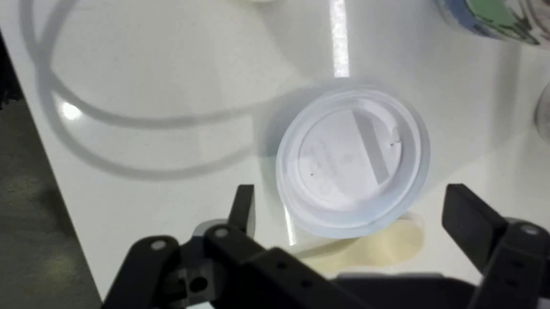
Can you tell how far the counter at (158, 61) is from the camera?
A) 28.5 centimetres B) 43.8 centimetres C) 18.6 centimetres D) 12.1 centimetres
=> C)
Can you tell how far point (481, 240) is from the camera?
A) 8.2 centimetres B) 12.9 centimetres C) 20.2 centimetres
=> B)
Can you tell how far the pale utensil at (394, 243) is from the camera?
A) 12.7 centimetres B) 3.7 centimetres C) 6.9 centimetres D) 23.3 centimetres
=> D)
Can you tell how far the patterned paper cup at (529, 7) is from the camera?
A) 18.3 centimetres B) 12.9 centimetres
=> B)
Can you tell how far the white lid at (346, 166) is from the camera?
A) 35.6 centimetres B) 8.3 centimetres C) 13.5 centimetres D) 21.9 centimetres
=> D)
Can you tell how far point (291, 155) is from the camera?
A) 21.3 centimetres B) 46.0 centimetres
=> A)
